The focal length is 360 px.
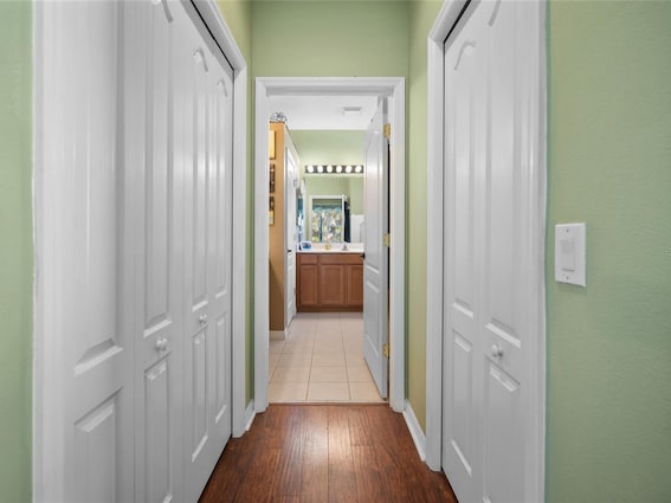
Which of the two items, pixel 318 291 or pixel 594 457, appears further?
pixel 318 291

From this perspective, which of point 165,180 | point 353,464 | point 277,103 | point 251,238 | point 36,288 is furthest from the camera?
point 277,103

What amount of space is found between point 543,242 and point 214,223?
1.33m

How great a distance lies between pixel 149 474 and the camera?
1.08 meters

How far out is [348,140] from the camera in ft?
18.5

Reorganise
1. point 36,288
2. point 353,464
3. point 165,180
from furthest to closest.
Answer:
point 353,464, point 165,180, point 36,288

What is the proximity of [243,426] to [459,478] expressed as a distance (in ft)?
3.80

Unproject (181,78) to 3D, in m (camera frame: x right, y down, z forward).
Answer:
(-0.55, -0.62, 1.29)

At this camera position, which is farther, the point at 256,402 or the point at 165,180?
the point at 256,402

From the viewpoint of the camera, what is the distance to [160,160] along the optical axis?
3.70 feet

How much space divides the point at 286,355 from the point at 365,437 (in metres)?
1.52

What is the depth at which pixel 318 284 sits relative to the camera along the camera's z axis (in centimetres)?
524

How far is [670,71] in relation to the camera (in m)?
0.56

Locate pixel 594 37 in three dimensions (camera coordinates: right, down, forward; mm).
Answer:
(500, -414, 705)

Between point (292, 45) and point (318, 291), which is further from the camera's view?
point (318, 291)

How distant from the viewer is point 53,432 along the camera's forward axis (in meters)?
0.66

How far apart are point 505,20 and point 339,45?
56.1 inches

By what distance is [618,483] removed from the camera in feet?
2.17

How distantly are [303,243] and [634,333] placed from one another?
16.7 ft

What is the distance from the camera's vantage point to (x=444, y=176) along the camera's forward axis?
1701 mm

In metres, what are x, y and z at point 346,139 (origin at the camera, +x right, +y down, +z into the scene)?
(0.16, -1.75, 5.64)

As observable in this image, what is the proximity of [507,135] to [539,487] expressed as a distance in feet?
3.05

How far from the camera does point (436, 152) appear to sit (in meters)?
1.71
